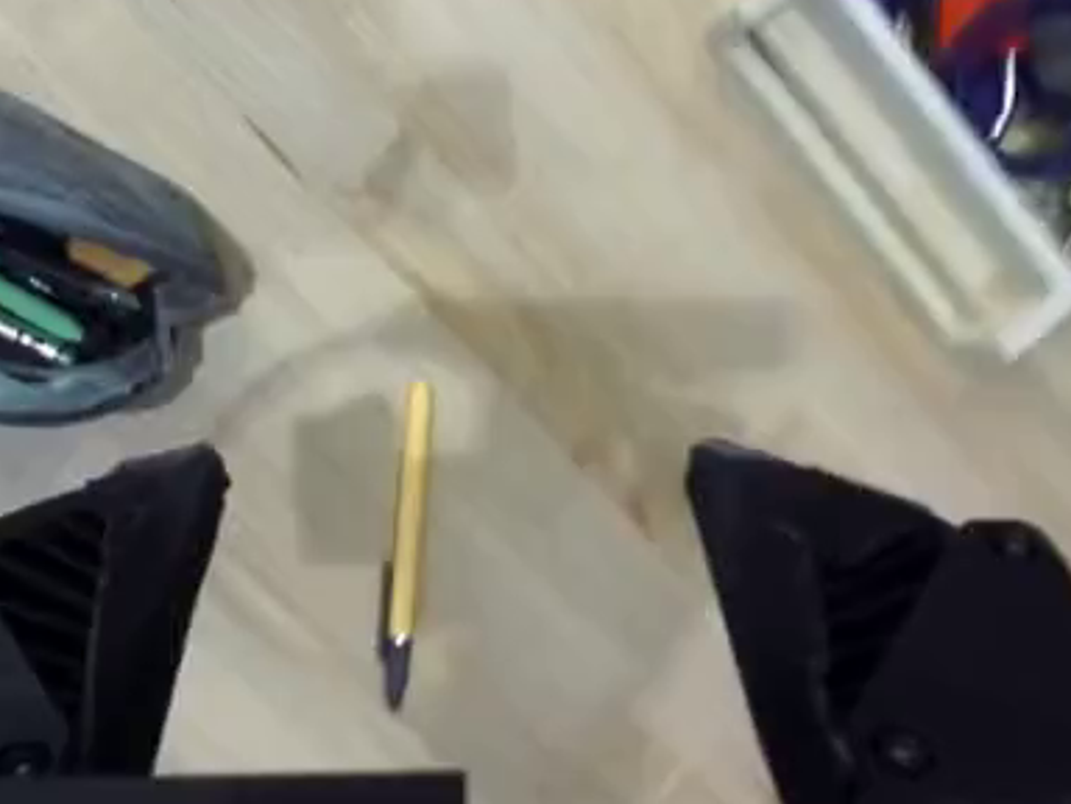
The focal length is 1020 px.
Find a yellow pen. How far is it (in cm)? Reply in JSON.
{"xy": [416, 448], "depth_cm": 43.4}
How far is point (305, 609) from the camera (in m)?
0.444
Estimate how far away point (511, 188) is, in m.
0.435
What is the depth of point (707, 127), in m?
0.439
